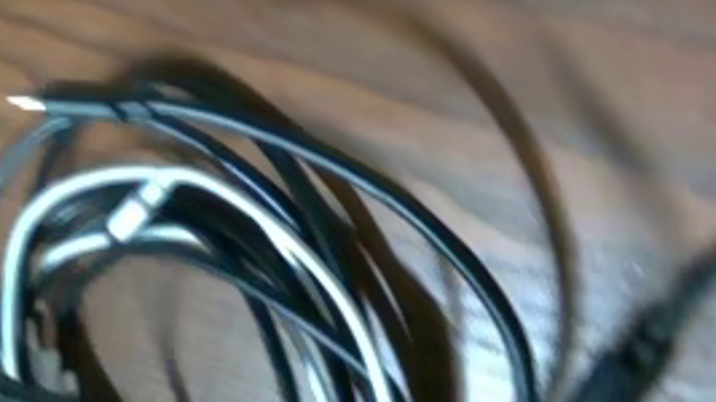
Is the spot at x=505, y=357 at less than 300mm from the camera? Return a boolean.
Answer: True
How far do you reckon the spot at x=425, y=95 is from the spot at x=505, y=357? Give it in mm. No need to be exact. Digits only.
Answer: 58
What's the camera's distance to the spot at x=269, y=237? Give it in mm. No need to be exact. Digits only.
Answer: 210
